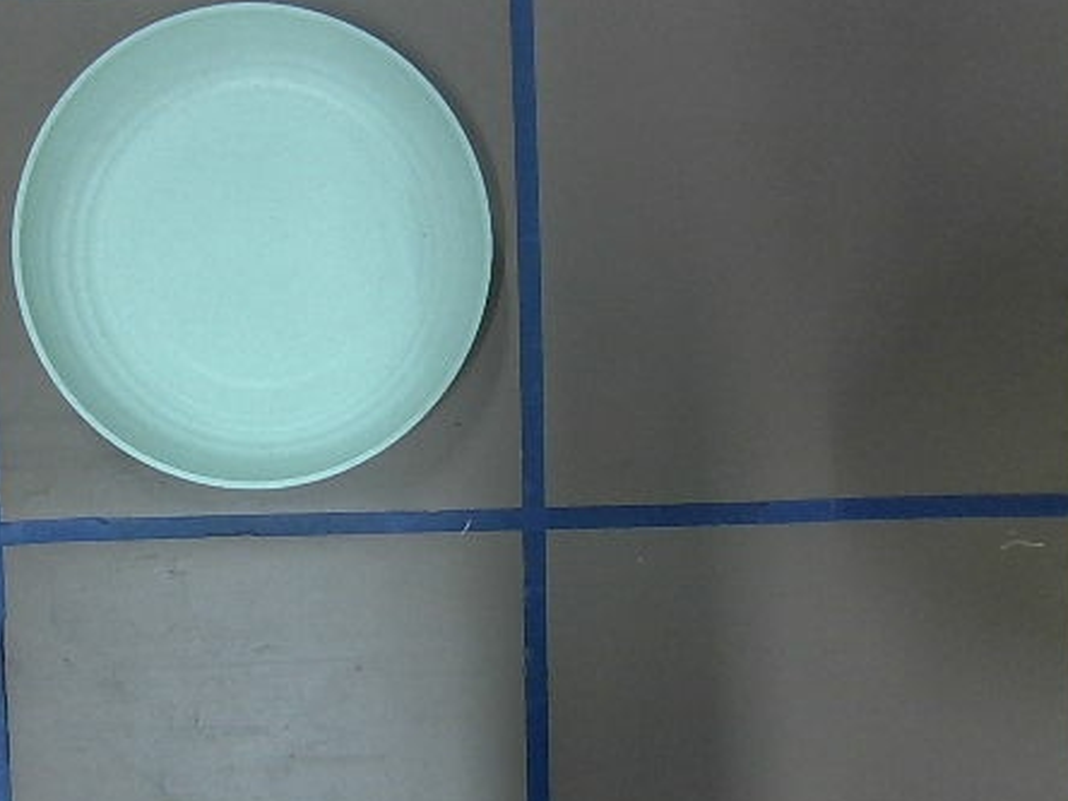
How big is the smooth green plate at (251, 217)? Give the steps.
True size: about 19.9 cm
Edge pixels: (144, 29), (360, 461)
Size in the image = sqrt((360 - 144)^2 + (461 - 29)^2) = 483 px
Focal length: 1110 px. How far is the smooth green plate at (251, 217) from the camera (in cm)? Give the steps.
Depth = focal length * true size / size in the image = 1110 * 19.9 / 483 = 45.7 cm
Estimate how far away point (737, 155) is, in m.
0.481
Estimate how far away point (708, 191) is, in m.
0.482
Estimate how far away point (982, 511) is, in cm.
48.8
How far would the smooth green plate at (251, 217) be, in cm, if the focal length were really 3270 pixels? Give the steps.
Depth = focal length * true size / size in the image = 3270 * 19.9 / 483 = 134.7 cm
